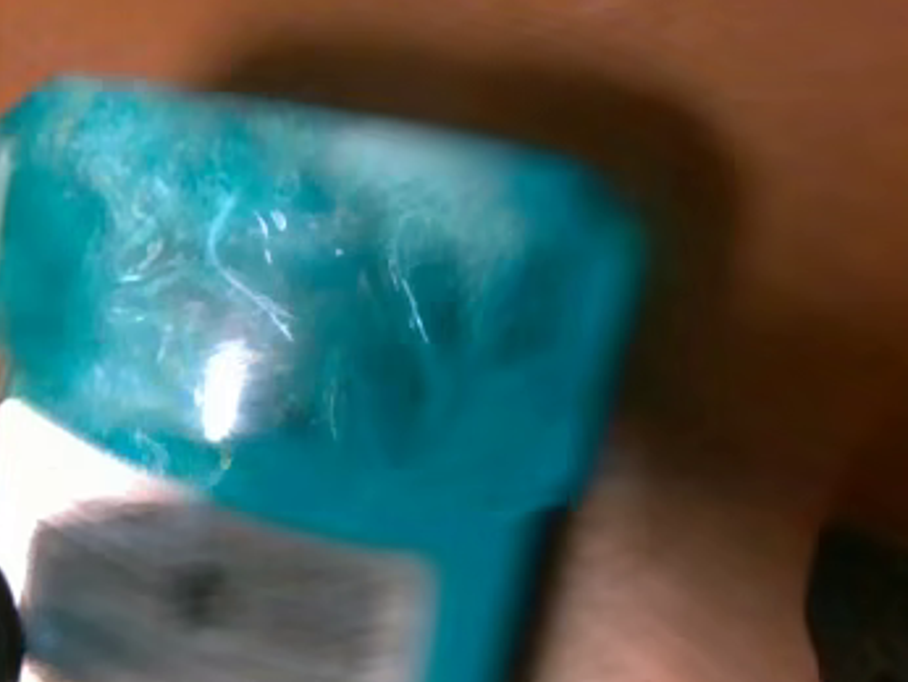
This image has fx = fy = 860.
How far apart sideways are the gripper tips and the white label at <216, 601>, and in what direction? Best guess: 18 millimeters left.
